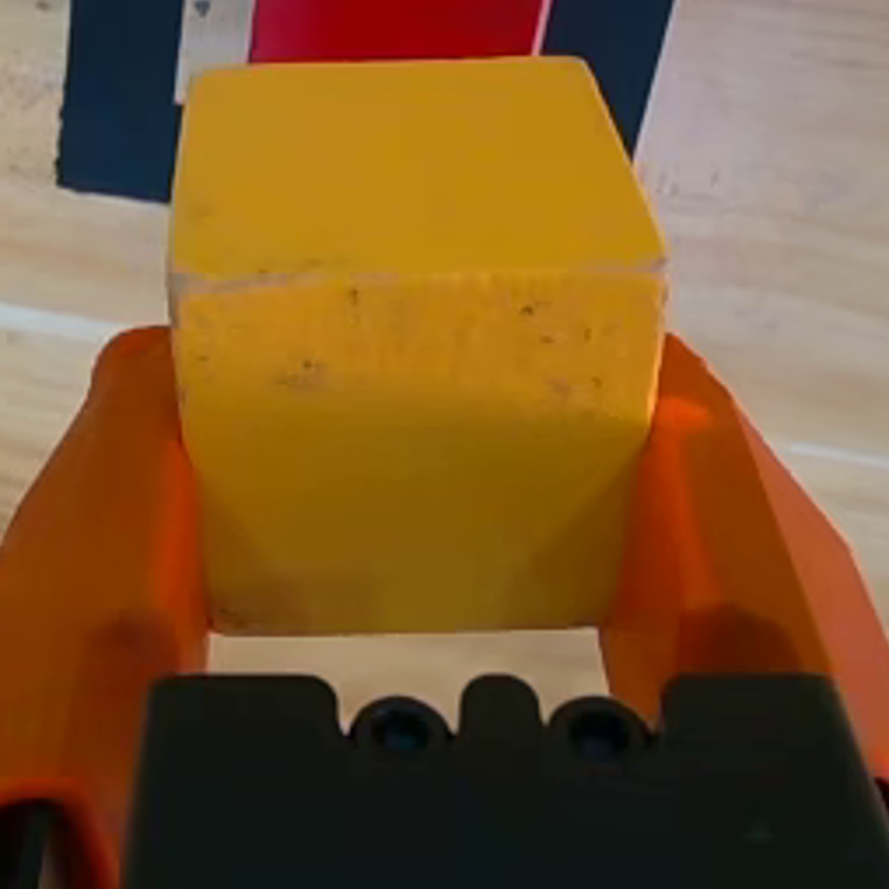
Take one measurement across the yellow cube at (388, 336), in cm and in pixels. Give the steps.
Real size ~ 3.9 cm
Endpoints: (174, 342), (664, 330)
Apparent size = sqrt((664 - 174)**2 + (342 - 330)**2) = 490 px
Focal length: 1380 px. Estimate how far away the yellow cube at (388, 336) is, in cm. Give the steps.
Distance = focal length * real size / apparent size = 1380 * 3.9 / 490 = 11.0 cm
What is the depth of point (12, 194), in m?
0.257
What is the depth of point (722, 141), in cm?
23.7
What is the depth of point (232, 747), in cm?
7.6
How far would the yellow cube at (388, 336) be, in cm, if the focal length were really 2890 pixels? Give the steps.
Distance = focal length * real size / apparent size = 2890 * 3.9 / 490 = 23.0 cm
